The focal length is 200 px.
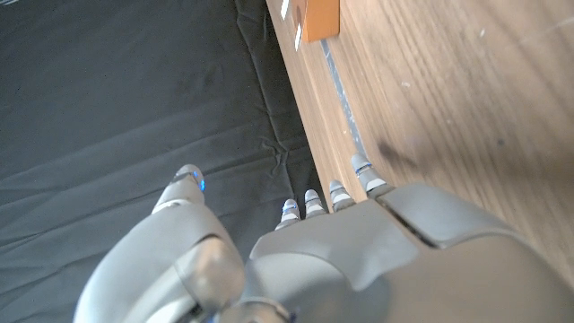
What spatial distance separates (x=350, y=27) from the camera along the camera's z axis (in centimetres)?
20.6

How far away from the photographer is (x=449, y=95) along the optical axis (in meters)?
0.121

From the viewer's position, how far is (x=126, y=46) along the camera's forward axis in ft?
1.878

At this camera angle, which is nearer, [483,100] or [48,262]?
[483,100]

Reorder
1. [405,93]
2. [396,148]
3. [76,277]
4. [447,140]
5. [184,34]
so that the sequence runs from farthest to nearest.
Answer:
[184,34] > [76,277] > [396,148] > [405,93] > [447,140]

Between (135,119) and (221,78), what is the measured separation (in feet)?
0.796

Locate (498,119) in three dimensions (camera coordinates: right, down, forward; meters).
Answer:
(0.108, -0.022, 0.100)

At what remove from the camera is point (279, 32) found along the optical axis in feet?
1.698

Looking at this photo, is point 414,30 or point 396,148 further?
point 396,148

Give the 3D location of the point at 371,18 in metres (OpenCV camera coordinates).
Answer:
(0.077, -0.117, 0.172)

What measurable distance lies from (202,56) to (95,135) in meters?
0.337

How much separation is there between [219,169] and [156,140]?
176 mm

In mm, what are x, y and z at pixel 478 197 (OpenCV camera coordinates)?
(117, 17, 119)

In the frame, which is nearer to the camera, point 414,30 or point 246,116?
point 414,30

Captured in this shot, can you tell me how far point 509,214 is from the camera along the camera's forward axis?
4.14 inches

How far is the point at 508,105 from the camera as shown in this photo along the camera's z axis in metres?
0.094

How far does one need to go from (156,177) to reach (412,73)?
54.0 cm

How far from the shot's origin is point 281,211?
50.4 cm

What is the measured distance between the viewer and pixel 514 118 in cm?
9.3

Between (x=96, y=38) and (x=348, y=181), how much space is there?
0.789 meters

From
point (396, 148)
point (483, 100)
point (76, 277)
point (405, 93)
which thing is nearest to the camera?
point (483, 100)

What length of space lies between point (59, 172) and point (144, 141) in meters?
0.215

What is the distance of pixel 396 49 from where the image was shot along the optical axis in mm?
153
